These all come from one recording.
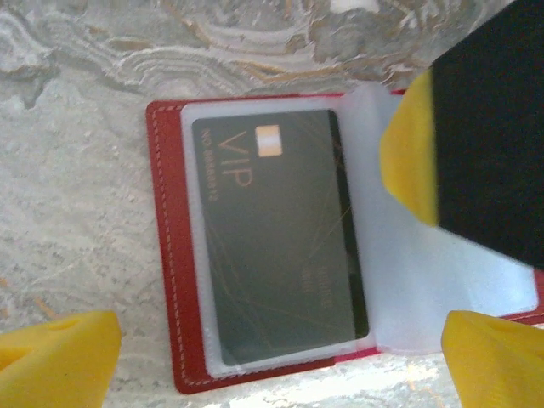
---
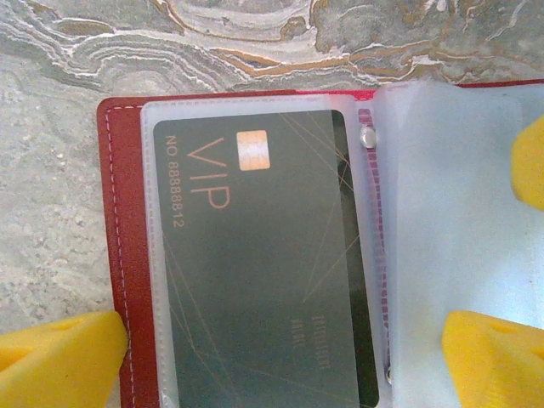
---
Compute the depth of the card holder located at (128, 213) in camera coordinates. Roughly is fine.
9 cm

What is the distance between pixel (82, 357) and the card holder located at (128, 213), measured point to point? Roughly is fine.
4 cm

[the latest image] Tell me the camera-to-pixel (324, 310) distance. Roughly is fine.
9 cm

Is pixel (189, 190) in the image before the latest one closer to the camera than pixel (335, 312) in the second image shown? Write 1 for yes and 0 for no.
0

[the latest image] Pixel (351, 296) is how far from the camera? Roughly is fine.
9 cm

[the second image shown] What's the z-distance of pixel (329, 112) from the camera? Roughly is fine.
10 cm

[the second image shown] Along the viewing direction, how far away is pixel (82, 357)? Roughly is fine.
8 cm

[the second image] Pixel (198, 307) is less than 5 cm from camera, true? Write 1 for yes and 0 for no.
0

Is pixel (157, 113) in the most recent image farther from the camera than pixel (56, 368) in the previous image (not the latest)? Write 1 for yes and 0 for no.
1

